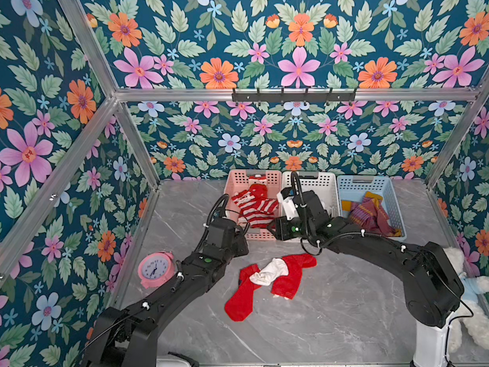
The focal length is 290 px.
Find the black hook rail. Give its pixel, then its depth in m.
(350, 98), 0.937 m
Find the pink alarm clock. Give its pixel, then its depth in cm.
(153, 267), 94.3 cm
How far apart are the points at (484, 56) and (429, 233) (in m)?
0.587
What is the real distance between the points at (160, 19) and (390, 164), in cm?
94.9
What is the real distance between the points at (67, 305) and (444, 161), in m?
1.366
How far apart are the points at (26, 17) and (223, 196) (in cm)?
59.4
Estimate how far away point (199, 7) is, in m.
0.765
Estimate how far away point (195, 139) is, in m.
1.102
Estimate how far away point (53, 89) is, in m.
0.721
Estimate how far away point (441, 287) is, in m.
0.528
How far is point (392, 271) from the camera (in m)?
0.548
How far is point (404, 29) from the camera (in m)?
0.812
